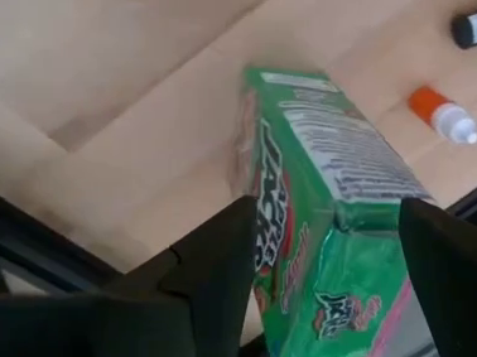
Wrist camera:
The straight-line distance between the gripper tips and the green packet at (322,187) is 0.011 meters.
